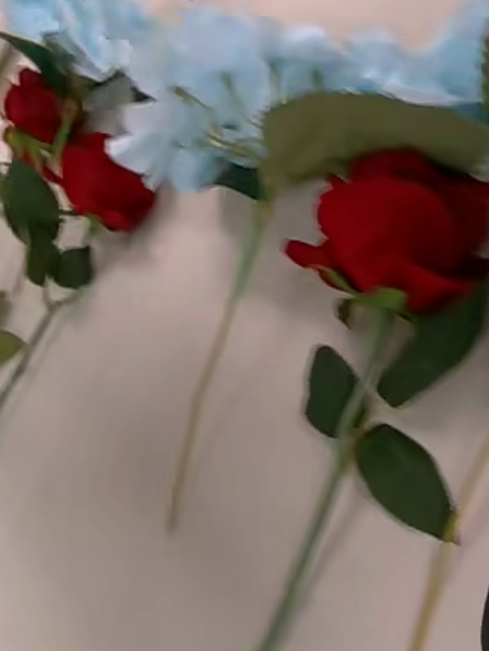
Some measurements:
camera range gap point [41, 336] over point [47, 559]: 8.4 cm
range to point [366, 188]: 23.4 cm
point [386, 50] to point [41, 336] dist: 34.2 cm
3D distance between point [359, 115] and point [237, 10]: 29.1 cm
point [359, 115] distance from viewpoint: 22.5 cm
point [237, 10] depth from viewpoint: 45.4 cm
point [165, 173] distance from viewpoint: 33.6 cm
